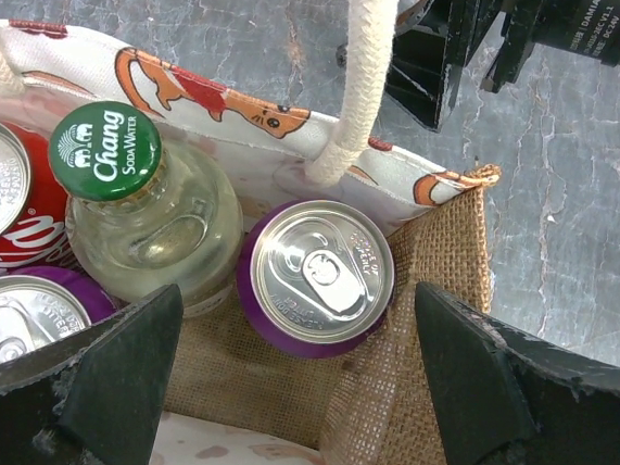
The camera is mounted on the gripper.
**Question:** Which object lies further away from the lens, point [324, 143] or point [443, 66]? Use a full sentence.
**Answer:** Of point [324, 143] and point [443, 66], the one farther from the camera is point [443, 66].

**Question:** Need depth of the purple can seen at [320, 276] from the camera. Use a full sentence. Not visible? Then just say "skip".
**Answer:** From the viewpoint of this photo, the purple can seen at [320, 276] is 0.158 meters away.

**Question:** What's the range from the camera to point [220, 398]? Use a full sentence.
**Answer:** From the lens, point [220, 398] is about 0.245 meters away.

